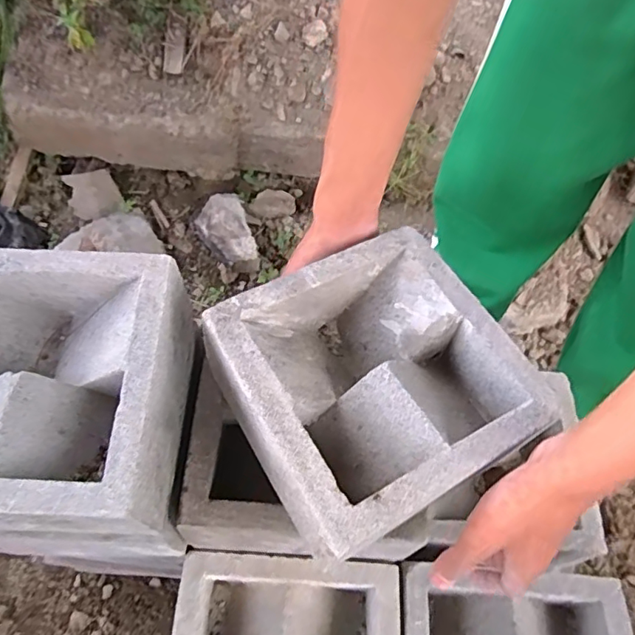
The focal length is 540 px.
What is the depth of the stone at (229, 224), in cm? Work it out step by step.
Opposite edges: (211, 195), (235, 263)
Actual size ≈ 14.7 cm
Apparent size = √((235 − 211)² + (263 − 195)²) = 72 px
Depth = focal length × actual size ÷ apparent size = 540 × 14.7 ÷ 72 = 110.2 cm
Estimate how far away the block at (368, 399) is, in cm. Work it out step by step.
Opposite edges: (255, 460), (484, 307)
Actual size ≈ 21.2 cm
Apparent size = √((484 − 255)² + (460 − 307)²) = 275 px
Depth = focal length × actual size ÷ apparent size = 540 × 21.2 ÷ 275 = 41.6 cm
